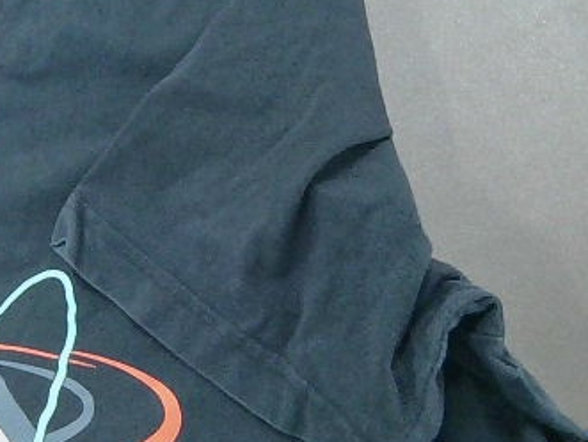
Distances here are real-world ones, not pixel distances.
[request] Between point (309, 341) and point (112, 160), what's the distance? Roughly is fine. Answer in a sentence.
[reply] In the real scene, point (309, 341) and point (112, 160) are separated by 123 mm, point to point.
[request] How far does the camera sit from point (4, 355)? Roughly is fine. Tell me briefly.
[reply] Point (4, 355) is at a depth of 353 mm.
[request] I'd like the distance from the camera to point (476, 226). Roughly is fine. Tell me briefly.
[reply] The range from the camera to point (476, 226) is 318 mm.
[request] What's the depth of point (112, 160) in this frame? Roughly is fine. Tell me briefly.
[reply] Point (112, 160) is at a depth of 359 mm.
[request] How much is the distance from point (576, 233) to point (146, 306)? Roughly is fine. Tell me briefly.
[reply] distance from point (576, 233) to point (146, 306) is roughly 170 mm
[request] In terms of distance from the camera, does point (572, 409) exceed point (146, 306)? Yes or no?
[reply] No.
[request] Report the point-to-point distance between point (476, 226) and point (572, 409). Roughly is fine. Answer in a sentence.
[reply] The direct distance between point (476, 226) and point (572, 409) works out to 75 mm.
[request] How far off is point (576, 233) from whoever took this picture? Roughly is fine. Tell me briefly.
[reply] The camera sees point (576, 233) at a depth of 307 mm.
